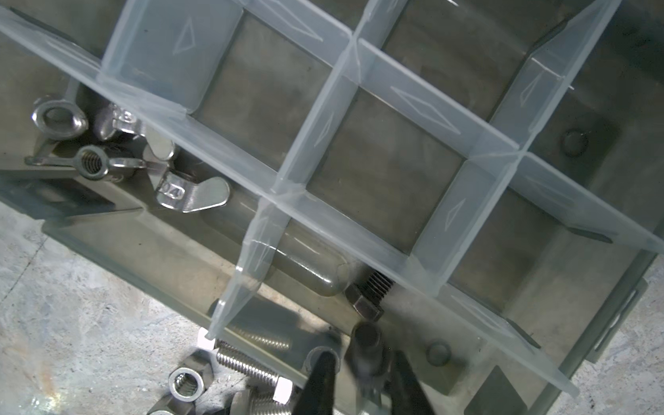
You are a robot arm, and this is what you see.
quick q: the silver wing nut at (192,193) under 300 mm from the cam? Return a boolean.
true
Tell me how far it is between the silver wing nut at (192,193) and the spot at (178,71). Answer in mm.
Roughly 55 mm in a straight line.
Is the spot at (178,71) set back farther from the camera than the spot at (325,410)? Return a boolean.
true
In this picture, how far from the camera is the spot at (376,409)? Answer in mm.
Approximately 121 mm.
